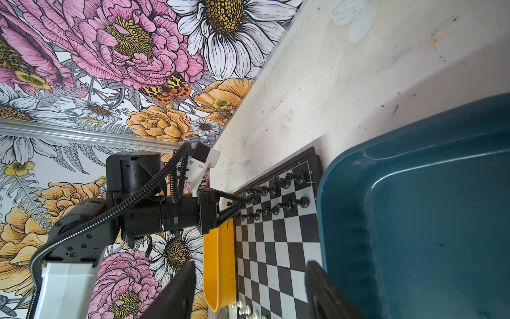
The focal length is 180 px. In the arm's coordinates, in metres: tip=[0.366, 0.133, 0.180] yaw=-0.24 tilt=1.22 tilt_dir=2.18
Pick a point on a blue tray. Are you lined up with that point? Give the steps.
Blue tray: at (413, 196)
Where the gripper would land, going straight down: (407, 243)
Offset right in the picture: about 0.011 m
Offset up in the picture: about 0.040 m
Picture right, in the arm's axes = (cos(yaw), sin(yaw)) = (cos(-0.24), sin(-0.24)) = (0.971, -0.238)
Picture up, in the arm's axes = (-sin(yaw), cos(yaw)) = (0.238, 0.971)
Move = offset right * picture right + offset up * picture up = 0.011 * (0.971, -0.238) + 0.040 * (0.238, 0.971) = (0.020, 0.036) m
Target = tip + move = (0.366, 0.133) + (0.020, 0.036) = (0.386, 0.169) m
Length of the move = sqrt(0.020^2 + 0.036^2) = 0.041 m
Lined up (within 0.02 m)? 0.041 >= 0.02, so no
